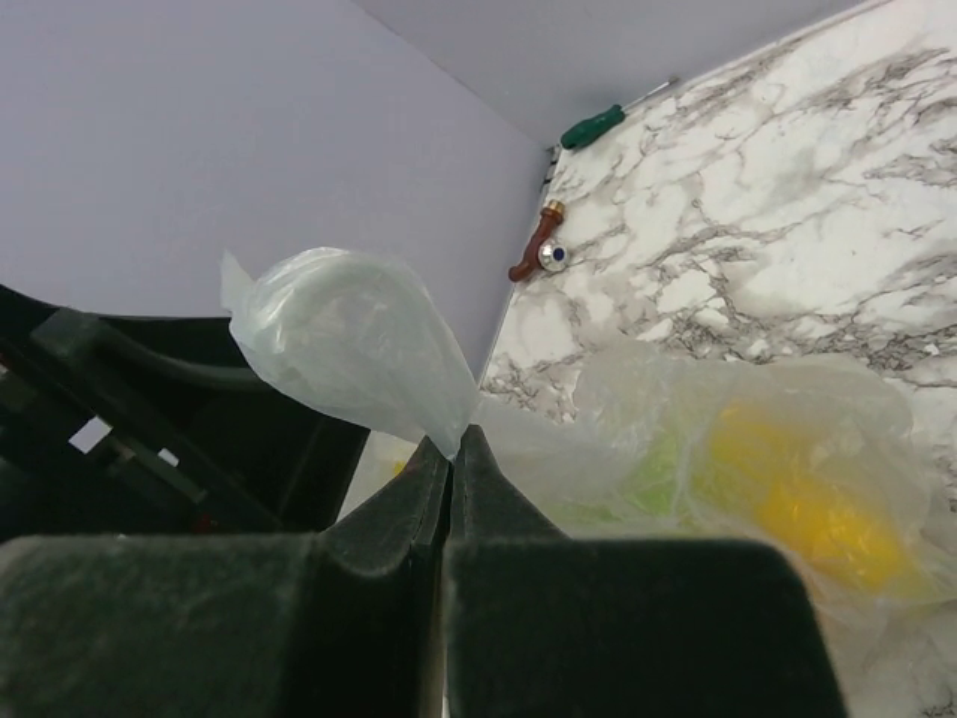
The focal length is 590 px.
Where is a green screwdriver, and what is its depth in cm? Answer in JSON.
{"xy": [595, 126], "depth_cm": 71.0}
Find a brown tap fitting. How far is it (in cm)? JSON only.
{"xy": [554, 213], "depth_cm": 70.6}
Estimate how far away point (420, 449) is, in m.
0.125
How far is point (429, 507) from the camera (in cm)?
9.2
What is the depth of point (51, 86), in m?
0.531
